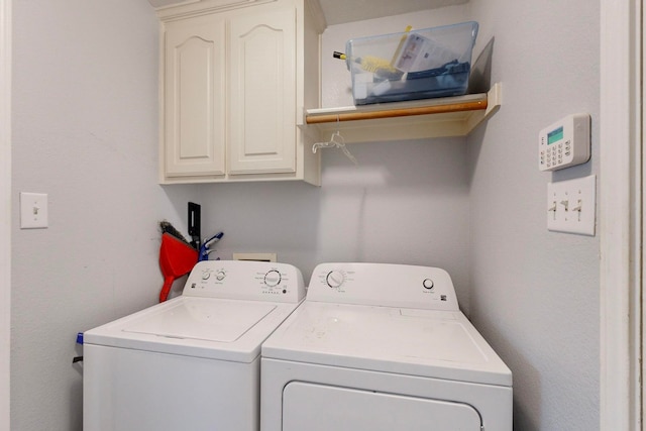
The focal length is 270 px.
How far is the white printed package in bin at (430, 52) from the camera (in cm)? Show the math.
Edge pixels: (394, 55), (460, 55)
Actual size ≈ 26.3 cm
Apparent size = 460 − 394 = 66 px
Distance from the camera = focal length × actual size ÷ apparent size = 270 × 26.3 ÷ 66 = 107.6 cm
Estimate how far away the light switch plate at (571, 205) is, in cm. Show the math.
Edge pixels: (589, 175), (589, 236)
Actual size ≈ 13.1 cm
Apparent size = 236 − 175 = 61 px
Distance from the camera = focal length × actual size ÷ apparent size = 270 × 13.1 ÷ 61 = 58.0 cm
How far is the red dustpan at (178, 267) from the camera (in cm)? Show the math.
Edge pixels: (165, 232), (165, 301)
Actual size ≈ 38.8 cm
Apparent size = 301 − 232 = 69 px
Distance from the camera = focal length × actual size ÷ apparent size = 270 × 38.8 ÷ 69 = 151.8 cm
